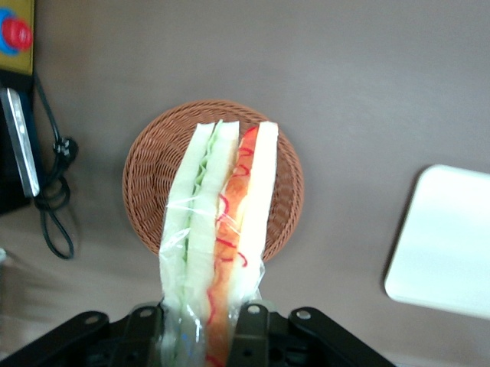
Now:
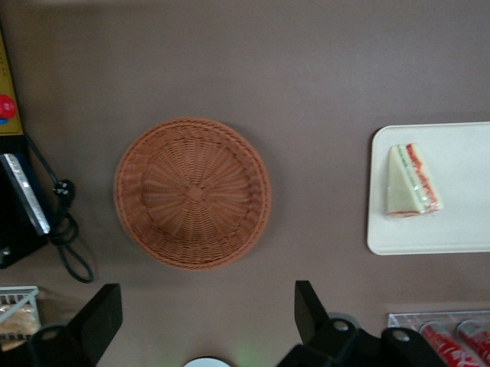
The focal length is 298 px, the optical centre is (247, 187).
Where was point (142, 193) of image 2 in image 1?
[154, 173]
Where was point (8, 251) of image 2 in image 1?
out of view
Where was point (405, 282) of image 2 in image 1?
[411, 333]
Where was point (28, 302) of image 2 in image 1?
out of view
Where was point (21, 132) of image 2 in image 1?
[31, 71]
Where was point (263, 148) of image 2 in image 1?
[301, 157]
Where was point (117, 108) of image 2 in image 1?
[150, 72]
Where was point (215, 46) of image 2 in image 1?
[279, 31]
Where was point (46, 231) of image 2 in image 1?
[34, 191]
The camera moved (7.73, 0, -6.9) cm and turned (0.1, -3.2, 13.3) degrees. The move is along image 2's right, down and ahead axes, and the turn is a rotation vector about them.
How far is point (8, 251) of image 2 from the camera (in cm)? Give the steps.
In image 1: out of view, so can't triangulate
Depth by eye: about 51.8 cm
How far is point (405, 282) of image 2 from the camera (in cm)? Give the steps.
In image 1: (411, 333)
Lens distortion: small
With the camera's turn undone = (411, 333) rotated by (-0.1, 3.2, -13.3) degrees = (464, 294)
Shift in x = 464 - 405 = 59 px
Pixels from centre = 464 - 247 = 217 px
Depth = (focal length * move right - pixels from centre * move ahead) / shift = (298 * 7.73 - 217 * (-6.9)) / 59 = (2303.54 - (-1497.3)) / 59 = 3800.84 / 59 = 64.4 cm
